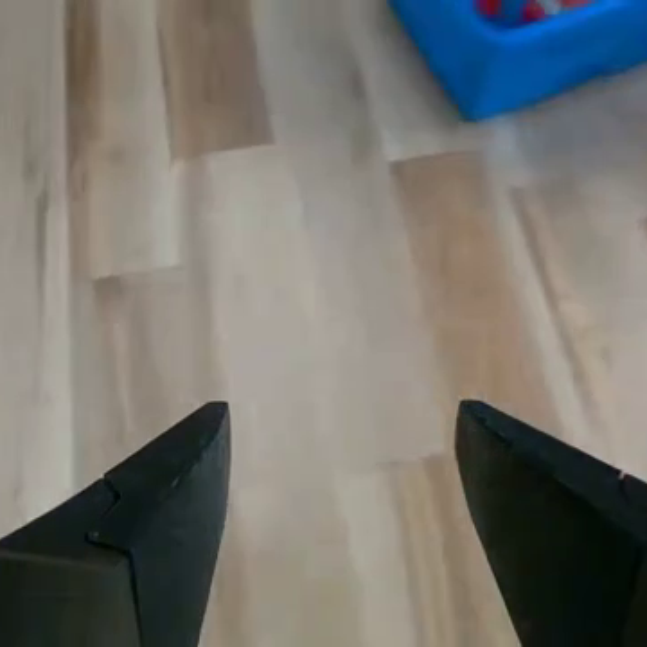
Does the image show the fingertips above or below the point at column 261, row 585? above
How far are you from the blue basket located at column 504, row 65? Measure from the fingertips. roughly 16.3 cm
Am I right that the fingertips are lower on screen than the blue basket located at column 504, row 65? yes
